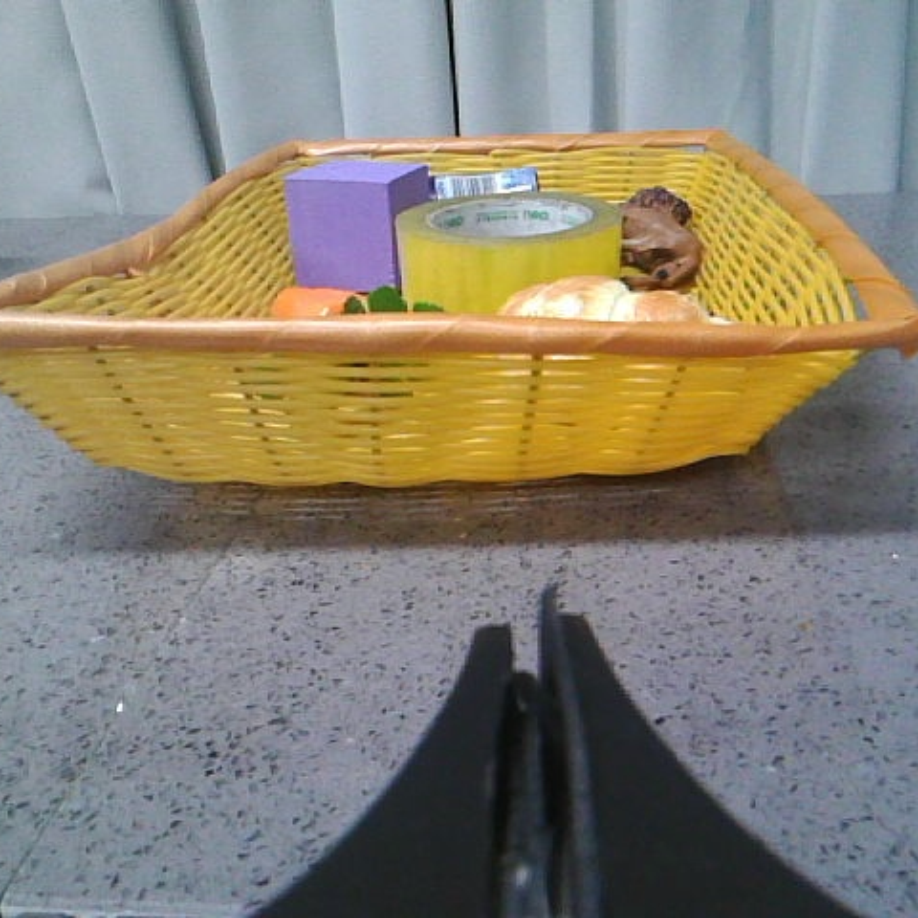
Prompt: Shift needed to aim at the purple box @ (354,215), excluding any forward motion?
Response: left 3.6in; up 0.2in

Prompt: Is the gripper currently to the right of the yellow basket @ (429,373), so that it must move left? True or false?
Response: true

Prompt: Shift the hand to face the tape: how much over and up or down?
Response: left 0.4in; up 0.1in

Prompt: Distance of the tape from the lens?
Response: 16.3in

